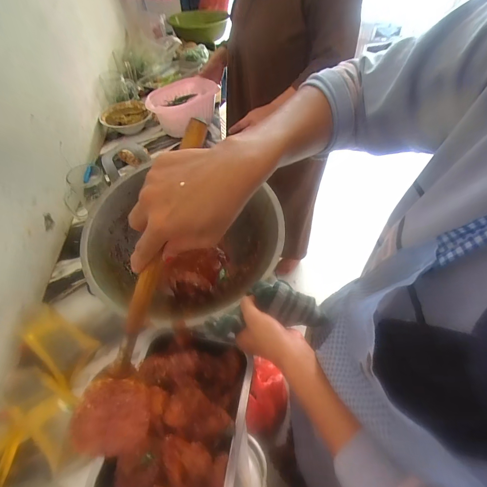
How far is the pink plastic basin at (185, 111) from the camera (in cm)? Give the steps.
Edge pixels: (157, 119), (220, 88)
Real size ≈ 22.9 cm
Size in the image = sqrt((220 - 157)^2 + (119 - 88)^2) = 70 px
Focal length ≈ 290 px
Distance = focal length * real size / size in the image = 290 * 22.9 / 70 = 94.9 cm
